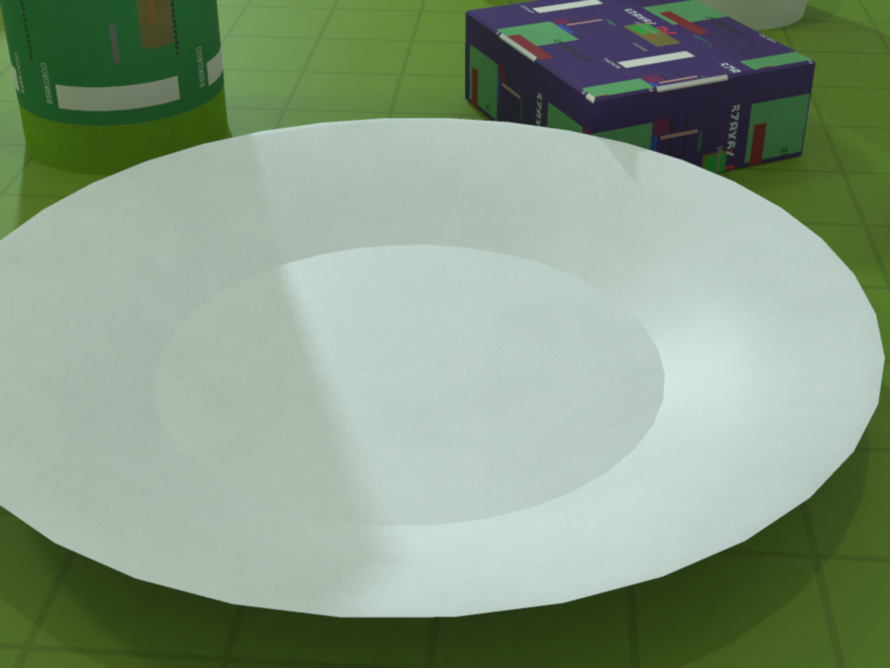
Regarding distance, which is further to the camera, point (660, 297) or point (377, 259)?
point (377, 259)

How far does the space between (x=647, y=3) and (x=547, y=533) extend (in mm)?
235

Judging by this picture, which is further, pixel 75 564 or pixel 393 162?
pixel 393 162

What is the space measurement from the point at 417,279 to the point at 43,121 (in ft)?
0.42

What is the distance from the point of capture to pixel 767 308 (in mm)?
286

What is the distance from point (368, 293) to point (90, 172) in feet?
0.36

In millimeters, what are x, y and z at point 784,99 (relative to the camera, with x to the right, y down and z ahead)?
(95, -66, 373)

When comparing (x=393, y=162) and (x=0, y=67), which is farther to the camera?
(x=0, y=67)

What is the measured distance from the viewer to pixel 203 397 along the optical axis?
275mm

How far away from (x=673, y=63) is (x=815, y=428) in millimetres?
158

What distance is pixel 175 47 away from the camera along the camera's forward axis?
366mm

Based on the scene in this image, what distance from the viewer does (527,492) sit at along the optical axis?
0.25 m

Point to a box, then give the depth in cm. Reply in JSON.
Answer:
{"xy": [641, 77], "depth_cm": 36.0}

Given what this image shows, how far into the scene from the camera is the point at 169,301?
0.30 metres

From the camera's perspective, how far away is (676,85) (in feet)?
1.17

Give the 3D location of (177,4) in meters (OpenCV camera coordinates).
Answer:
(-0.073, -0.090, 0.362)

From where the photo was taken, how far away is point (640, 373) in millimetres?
282

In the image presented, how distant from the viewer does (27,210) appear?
358mm
